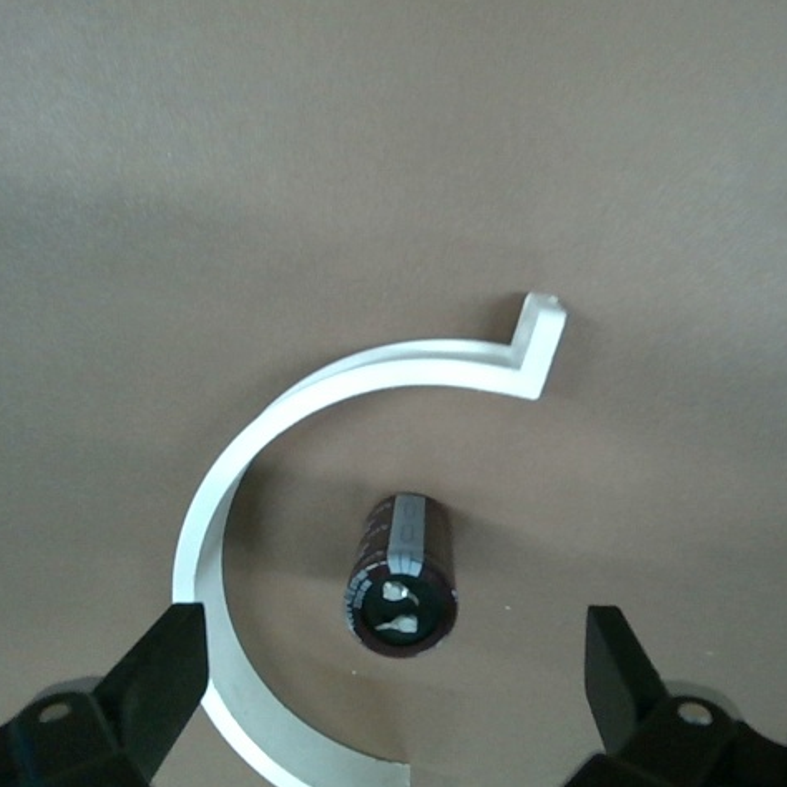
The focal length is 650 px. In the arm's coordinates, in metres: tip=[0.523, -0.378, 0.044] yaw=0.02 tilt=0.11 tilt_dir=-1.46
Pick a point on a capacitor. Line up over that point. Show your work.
Capacitor: at (399, 573)
Spot straight below the gripper: (396, 637)
Error right in the picture ~ 0.001 m
Error up in the picture ~ 0.019 m
Picture right, in the arm's axes = (cos(yaw), sin(yaw)) = (cos(0.02), sin(0.02)) = (1.000, 0.020)
Picture up, in the arm's axes = (-sin(yaw), cos(yaw)) = (-0.020, 1.000)
Move = error right * picture right + error up * picture up = 0.001 * (1.000, 0.020) + 0.019 * (-0.020, 1.000) = (0.001, 0.019) m
Target = tip + move = (0.523, -0.378) + (0.001, 0.019) = (0.524, -0.359) m
Length of the move = sqrt(0.001**2 + 0.019**2) = 0.019 m
Lined up before the move (within 0.02 m)? 0.019 < 0.02, so yes
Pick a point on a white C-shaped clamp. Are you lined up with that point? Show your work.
White C-shaped clamp: at (298, 409)
Spot straight below the gripper: (396, 637)
Error right in the picture ~ -0.026 m
Error up in the picture ~ 0.058 m
Picture right, in the arm's axes = (cos(yaw), sin(yaw)) = (cos(0.02), sin(0.02)) = (1.000, 0.020)
Picture up, in the arm's axes = (-sin(yaw), cos(yaw)) = (-0.020, 1.000)
Move = error right * picture right + error up * picture up = -0.026 * (1.000, 0.020) + 0.058 * (-0.020, 1.000) = (-0.027, 0.057) m
Target = tip + move = (0.523, -0.378) + (-0.027, 0.057) = (0.496, -0.321) m
Length of the move = sqrt((-0.027)**2 + 0.057**2) = 0.063 m
Lined up (within 0.02 m)? 0.063 >= 0.02, so no
